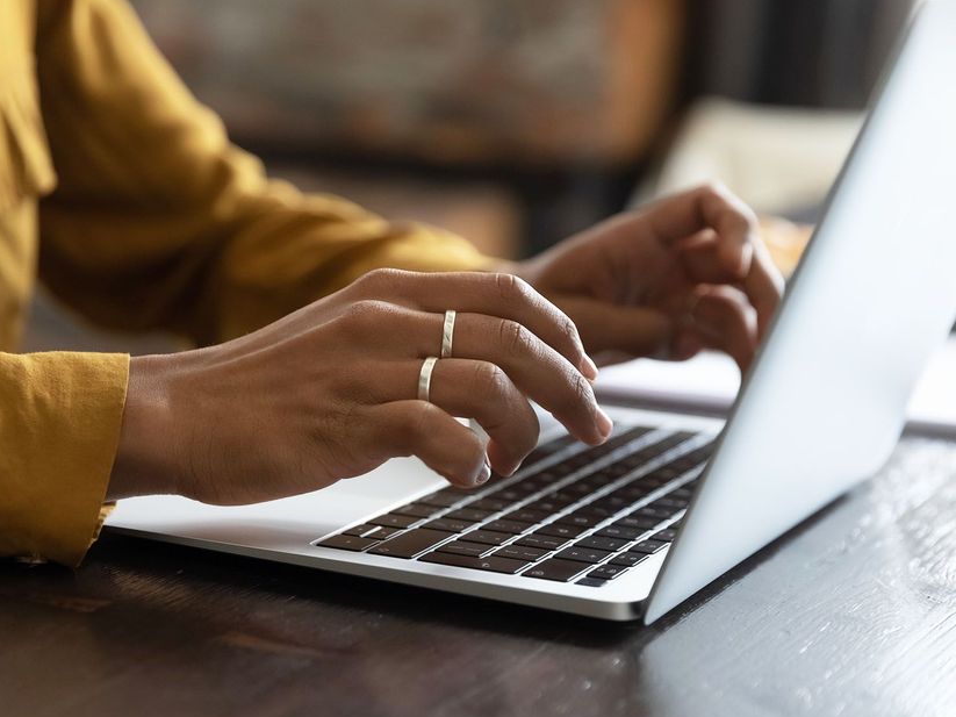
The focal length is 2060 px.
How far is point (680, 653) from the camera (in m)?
0.678
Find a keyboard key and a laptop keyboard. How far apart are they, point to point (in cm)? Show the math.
Keyboard key: at (476, 563), depth ≈ 72.6 cm
Laptop keyboard: at (553, 510), depth ≈ 80.3 cm
Difference across the image ≈ 3.7 cm
Depth difference = 80.3 - 72.6 = 7.7 cm
Distance = √(difference across the image² + depth difference²) = √(3.7² + 7.7²) = 8.5 cm
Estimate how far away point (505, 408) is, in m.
0.739
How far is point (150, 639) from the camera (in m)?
0.686
